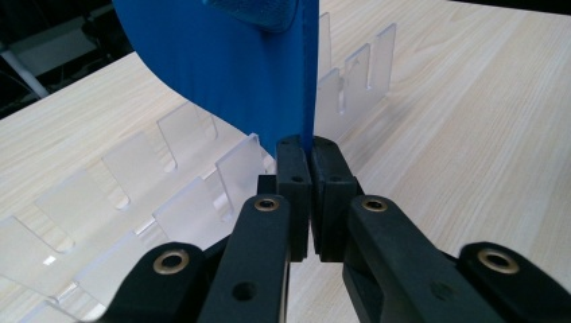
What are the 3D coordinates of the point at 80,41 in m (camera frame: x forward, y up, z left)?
(1.456, 0.608, 1.033)

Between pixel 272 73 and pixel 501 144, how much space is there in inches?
7.51

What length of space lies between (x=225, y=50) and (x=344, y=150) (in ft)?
0.399

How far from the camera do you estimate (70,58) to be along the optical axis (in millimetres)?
1476

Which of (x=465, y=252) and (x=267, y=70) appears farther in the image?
(x=267, y=70)

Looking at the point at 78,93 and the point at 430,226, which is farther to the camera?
the point at 78,93

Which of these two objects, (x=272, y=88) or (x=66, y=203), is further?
(x=66, y=203)

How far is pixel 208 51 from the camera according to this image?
0.170 m

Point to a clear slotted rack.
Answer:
(136, 202)

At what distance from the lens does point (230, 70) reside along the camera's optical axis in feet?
0.556

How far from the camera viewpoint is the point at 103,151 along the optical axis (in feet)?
0.911

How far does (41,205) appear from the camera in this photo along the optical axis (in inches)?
6.13

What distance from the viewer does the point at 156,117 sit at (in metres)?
0.301

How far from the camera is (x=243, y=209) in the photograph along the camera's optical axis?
7.4cm

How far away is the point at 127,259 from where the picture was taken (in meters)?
0.132

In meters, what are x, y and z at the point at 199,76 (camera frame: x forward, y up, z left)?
(0.185, 0.054, 0.054)

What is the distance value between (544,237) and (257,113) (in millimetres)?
183

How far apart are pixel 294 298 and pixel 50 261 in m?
0.147
